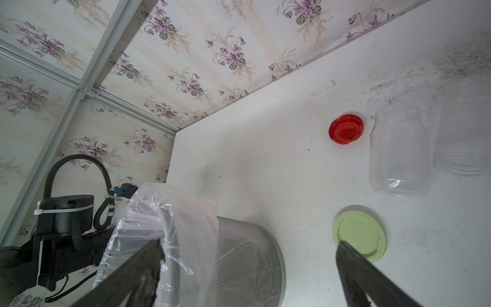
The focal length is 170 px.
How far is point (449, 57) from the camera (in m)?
0.30
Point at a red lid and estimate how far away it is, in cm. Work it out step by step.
Pixel: (346, 127)
Edge pixels: (340, 116), (352, 141)
Span in pixels = √((352 - 340)² + (141 - 116)²) = 28 px
Real span ≈ 5.8 cm
Distance = focal length × real span / span in pixels = 170 × 5.8 / 28 = 35.2 cm
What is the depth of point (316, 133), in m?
0.41
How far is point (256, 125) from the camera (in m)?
0.55
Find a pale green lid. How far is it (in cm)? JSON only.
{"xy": [357, 228], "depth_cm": 30.8}
